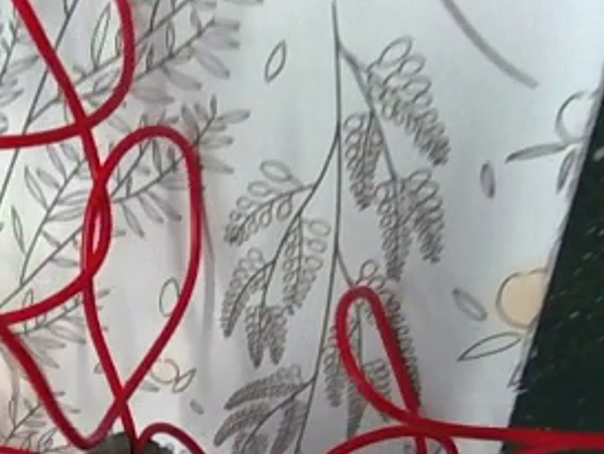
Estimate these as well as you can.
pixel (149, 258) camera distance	15.6 centimeters
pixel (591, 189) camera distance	15.2 centimeters
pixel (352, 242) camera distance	14.7 centimeters
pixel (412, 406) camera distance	15.7 centimeters
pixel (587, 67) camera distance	13.0 centimeters
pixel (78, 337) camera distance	16.6 centimeters
